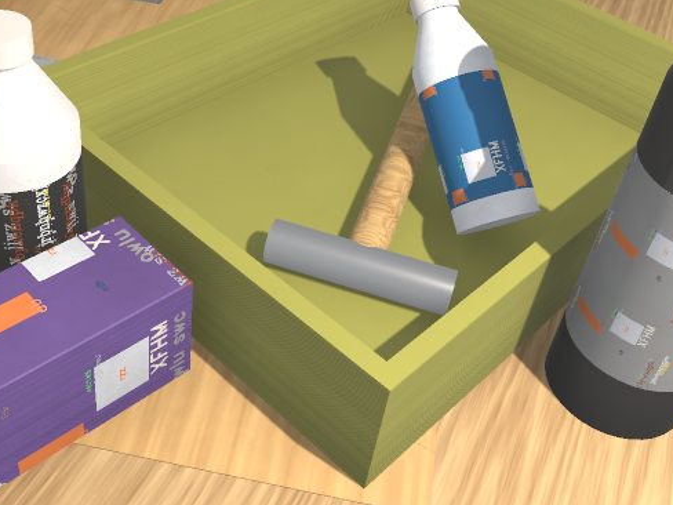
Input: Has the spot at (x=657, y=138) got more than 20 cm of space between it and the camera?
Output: Yes.
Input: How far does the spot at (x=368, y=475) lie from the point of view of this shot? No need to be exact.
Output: 43 cm or so.
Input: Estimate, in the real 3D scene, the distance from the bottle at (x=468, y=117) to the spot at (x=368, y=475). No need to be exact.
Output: Roughly 22 cm.
